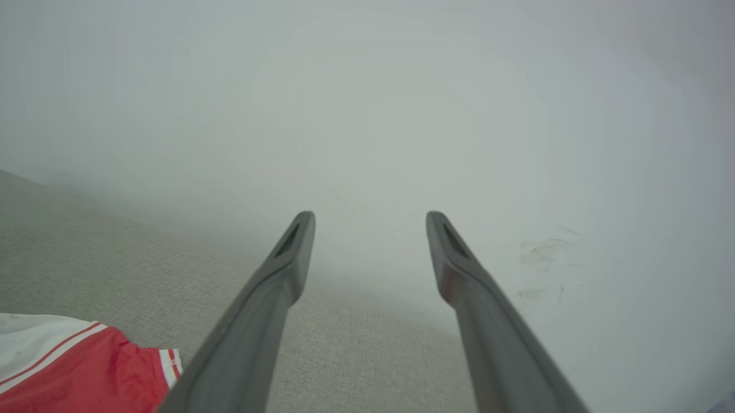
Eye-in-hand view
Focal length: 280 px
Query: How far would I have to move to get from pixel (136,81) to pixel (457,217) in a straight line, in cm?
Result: approx. 66.8 centimetres
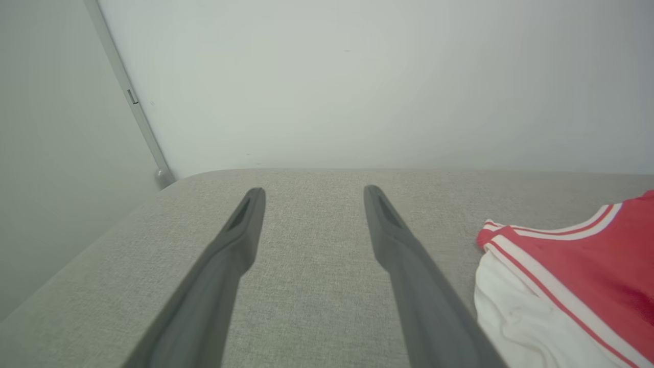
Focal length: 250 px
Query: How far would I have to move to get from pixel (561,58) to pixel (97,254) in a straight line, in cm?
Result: approx. 76.1 centimetres
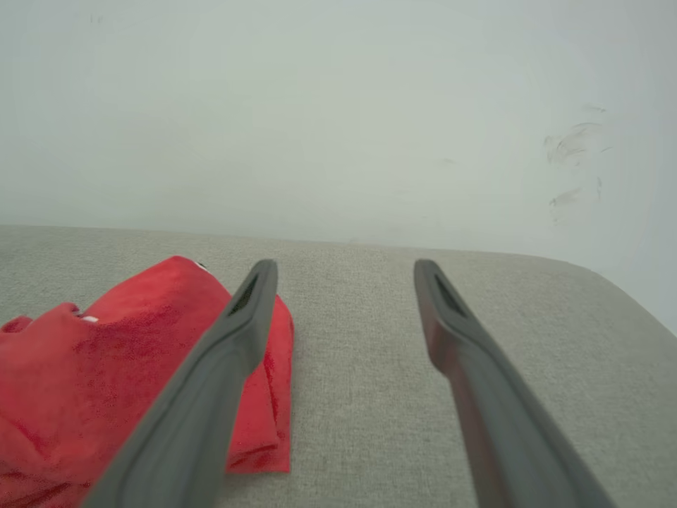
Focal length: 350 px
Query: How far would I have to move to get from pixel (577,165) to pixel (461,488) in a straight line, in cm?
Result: approx. 56.0 centimetres
